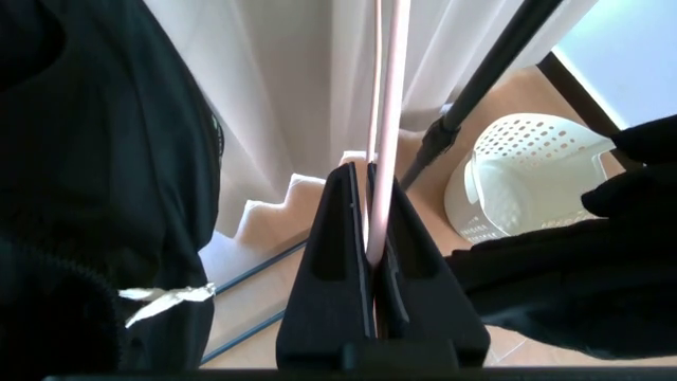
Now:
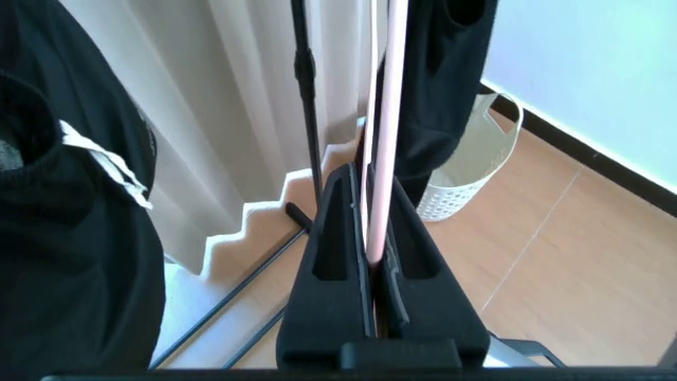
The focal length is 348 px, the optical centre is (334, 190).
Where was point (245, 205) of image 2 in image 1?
[293, 175]
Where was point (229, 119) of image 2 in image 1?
[305, 107]
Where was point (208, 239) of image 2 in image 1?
[248, 202]
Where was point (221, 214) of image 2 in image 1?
[266, 187]
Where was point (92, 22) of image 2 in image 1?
[177, 12]
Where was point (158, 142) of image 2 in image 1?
[223, 135]
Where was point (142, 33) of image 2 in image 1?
[233, 13]
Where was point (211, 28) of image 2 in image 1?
[320, 18]
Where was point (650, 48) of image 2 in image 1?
out of view
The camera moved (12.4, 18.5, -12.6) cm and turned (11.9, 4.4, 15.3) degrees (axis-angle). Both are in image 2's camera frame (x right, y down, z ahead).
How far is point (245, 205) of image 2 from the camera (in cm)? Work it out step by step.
Match in image 1: (293, 175)
Lens distortion: small
With the camera's turn undone = (293, 175) rotated by (-11.9, -4.4, -15.3) degrees = (272, 263)
Shift in y = 263 − 205 = 58 px
Pixels from centre = 263 − 190 = 73 px
Depth = (focal length × move down − pixels from centre × move ahead) ÷ shift = (348 × 18.5 − 73 × (-12.6)) ÷ 58 = (6438 − (-919.8)) ÷ 58 = 7357.8 ÷ 58 = 126.9 cm
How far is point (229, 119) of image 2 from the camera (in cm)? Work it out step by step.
Match in image 1: (305, 107)
Lens distortion: small
With the camera's turn undone = (305, 107) rotated by (-11.9, -4.4, -15.3) degrees = (268, 193)
Shift in y = 193 − 119 = 74 px
Pixels from centre = 193 − 190 = 3 px
Depth = (focal length × move down − pixels from centre × move ahead) ÷ shift = (348 × 18.5 − 3 × (-12.6)) ÷ 74 = (6438 − (-37.8)) ÷ 74 = 6475.8 ÷ 74 = 87.5 cm
